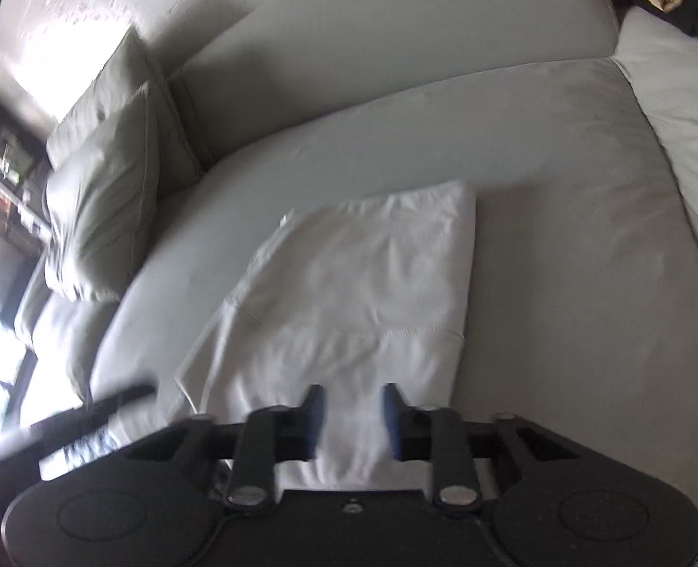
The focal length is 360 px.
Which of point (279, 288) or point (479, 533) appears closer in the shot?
point (479, 533)

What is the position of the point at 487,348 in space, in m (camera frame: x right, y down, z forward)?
(0.085, 0.039, 0.207)

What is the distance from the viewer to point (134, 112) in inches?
23.84

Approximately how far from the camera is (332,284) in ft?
1.011

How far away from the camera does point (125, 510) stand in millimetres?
44

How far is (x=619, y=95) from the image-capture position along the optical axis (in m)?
0.298

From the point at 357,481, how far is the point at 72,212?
38.09 inches

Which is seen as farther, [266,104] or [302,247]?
[266,104]

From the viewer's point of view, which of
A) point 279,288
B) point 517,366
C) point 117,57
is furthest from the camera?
point 117,57

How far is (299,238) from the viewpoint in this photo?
1.215 ft

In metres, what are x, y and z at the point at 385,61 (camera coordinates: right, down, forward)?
(0.058, -0.369, 0.510)

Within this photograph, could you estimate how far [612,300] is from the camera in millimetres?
181

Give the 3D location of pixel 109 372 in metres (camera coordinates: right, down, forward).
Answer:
(-0.364, 0.128, 0.442)

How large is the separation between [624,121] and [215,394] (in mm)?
496

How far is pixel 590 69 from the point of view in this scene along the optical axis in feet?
1.119

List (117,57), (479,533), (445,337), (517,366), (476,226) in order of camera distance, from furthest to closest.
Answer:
(117,57), (476,226), (445,337), (517,366), (479,533)

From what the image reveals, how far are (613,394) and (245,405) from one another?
25.3 cm

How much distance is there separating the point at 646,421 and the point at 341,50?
642mm

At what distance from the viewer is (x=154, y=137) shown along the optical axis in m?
0.650

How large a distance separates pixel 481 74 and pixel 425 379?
451mm

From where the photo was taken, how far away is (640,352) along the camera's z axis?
6.02 inches

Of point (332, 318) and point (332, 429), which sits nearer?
point (332, 429)

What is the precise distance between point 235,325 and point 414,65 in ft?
1.560
